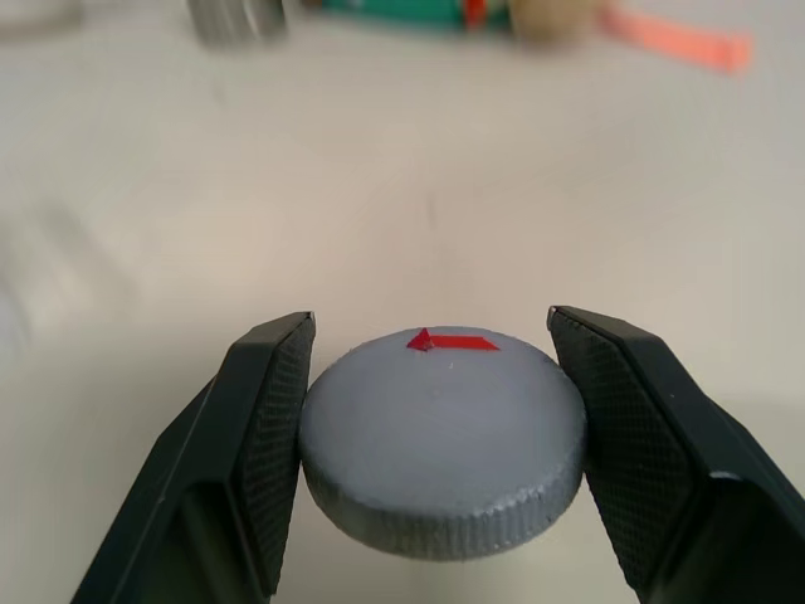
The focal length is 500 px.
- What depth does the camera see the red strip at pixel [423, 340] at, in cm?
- Roughly 9.1 cm.
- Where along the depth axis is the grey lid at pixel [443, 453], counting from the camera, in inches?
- Roughly 2.7 in.
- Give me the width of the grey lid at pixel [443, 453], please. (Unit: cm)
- Roughly 4.3 cm.
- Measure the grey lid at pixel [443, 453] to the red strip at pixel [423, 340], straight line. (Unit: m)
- Roughly 0.026 m.
